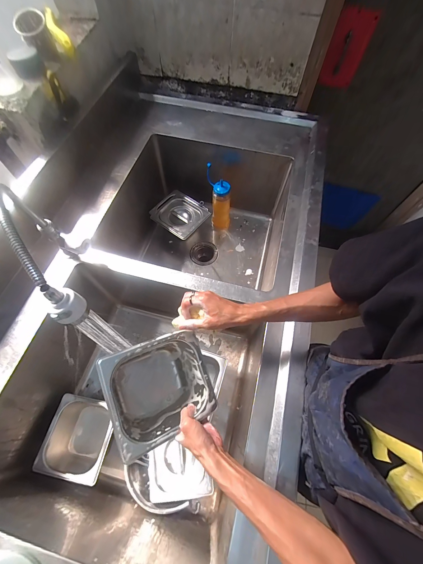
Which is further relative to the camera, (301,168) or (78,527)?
(301,168)

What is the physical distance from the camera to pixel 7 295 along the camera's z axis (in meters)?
0.546

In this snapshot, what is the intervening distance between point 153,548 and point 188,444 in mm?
278

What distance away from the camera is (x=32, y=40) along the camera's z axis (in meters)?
0.563

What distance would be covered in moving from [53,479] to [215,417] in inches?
23.91

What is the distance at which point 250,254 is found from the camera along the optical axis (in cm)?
96.9

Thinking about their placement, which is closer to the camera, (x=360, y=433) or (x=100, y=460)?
(x=360, y=433)

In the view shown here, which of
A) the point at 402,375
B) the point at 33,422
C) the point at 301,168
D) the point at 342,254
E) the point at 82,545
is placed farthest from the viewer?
the point at 301,168

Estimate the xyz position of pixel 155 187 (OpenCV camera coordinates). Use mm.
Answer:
(-238, -401, 1010)

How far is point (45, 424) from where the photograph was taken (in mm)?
622

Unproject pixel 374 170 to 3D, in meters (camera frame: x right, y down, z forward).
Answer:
(0.731, -0.498, 1.066)

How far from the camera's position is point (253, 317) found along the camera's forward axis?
1.364ft

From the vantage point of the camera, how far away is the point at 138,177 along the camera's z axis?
0.919m

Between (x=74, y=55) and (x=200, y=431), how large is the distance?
3.104ft

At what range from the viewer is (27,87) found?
1.838 ft

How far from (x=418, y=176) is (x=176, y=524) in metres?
1.523

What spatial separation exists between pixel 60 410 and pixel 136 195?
0.754 metres

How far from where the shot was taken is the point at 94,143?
715 millimetres

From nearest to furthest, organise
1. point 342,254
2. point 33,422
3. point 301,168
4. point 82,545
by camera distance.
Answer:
point 342,254 → point 82,545 → point 33,422 → point 301,168

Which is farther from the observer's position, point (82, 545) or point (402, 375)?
point (82, 545)

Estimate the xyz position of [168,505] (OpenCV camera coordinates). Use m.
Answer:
(-0.106, 0.552, 0.588)

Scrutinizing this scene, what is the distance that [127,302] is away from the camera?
84.0 cm

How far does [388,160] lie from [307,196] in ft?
2.079
